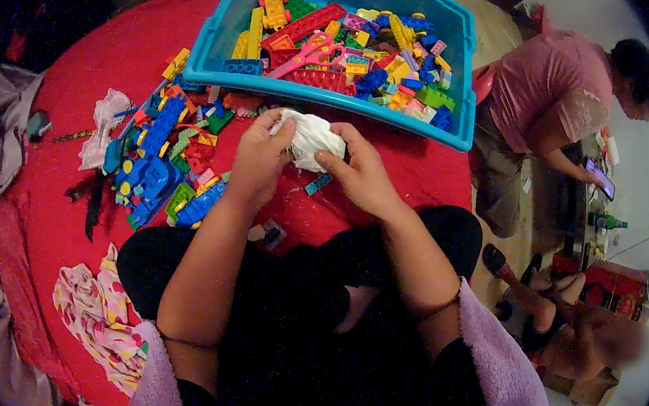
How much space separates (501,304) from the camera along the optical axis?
1159mm

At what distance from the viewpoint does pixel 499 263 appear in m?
1.155

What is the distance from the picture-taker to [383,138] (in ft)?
1.467

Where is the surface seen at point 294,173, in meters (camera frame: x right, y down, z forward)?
(-0.052, -0.050, 0.409)

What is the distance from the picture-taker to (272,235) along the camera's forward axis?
0.421 metres

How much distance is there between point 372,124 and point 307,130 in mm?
235

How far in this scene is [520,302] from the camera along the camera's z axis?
108.2 centimetres

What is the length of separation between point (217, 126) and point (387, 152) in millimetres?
313

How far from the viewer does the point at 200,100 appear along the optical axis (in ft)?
1.153

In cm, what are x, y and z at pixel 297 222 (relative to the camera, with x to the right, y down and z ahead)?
(-4.8, 3.4, 42.5)

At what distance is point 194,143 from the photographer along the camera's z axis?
14.14 inches

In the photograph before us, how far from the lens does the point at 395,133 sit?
0.449 meters

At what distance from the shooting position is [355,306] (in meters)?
0.393

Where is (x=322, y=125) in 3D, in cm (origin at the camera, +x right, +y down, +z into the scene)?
(-0.3, -8.4, 25.4)
